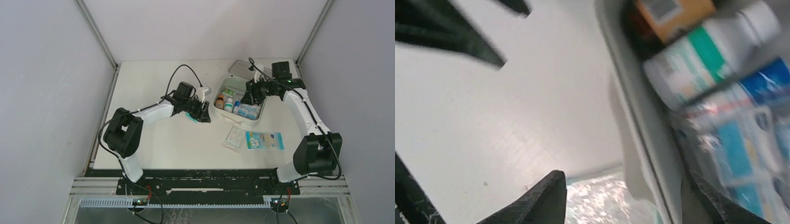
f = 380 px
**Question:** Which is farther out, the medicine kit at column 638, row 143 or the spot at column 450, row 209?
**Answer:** The spot at column 450, row 209

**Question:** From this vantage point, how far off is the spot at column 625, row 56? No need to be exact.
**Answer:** 28 cm

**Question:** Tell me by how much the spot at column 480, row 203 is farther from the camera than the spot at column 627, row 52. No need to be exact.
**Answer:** 12 cm

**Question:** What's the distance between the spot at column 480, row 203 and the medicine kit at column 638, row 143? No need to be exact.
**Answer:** 22 cm

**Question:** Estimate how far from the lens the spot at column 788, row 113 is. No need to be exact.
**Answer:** 26 cm

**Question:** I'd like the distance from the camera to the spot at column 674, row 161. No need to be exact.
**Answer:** 29 cm

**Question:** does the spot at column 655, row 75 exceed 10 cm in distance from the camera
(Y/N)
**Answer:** Y

